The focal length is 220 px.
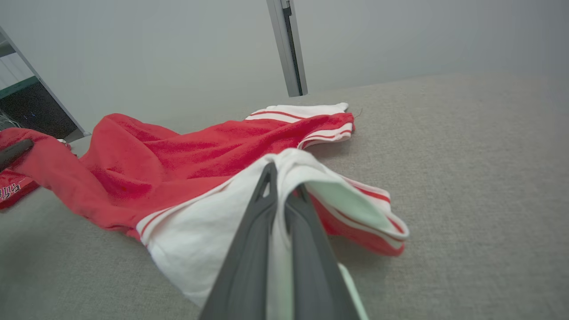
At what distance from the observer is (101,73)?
0.756m

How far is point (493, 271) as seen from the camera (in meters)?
0.128

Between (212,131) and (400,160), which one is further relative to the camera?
(212,131)

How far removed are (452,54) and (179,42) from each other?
2.527 feet

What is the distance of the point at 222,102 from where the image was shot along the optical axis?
0.759 m

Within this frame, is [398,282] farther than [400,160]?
No

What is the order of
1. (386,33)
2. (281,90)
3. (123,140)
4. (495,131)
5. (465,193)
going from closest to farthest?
(465,193)
(495,131)
(123,140)
(386,33)
(281,90)

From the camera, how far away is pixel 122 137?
0.926ft

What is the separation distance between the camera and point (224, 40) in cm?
62.8

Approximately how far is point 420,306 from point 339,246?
0.192ft

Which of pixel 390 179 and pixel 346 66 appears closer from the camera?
pixel 390 179

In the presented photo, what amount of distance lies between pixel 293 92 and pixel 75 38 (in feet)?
2.458

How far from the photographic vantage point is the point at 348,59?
61.0 cm

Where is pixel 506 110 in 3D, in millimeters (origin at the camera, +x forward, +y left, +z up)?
(239, -258, 54)

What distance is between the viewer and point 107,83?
0.783 m

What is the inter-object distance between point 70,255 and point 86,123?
100.6cm

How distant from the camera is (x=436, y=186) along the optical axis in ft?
0.593

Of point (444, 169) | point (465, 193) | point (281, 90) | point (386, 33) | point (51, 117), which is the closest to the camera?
point (465, 193)

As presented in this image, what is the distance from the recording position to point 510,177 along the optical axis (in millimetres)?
172

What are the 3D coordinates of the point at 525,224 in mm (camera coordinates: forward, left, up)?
(142, -169, -47)

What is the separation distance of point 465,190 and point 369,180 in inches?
2.93

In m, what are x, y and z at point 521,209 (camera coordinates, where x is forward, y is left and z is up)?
(0.150, -0.175, -0.038)

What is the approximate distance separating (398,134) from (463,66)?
530 millimetres
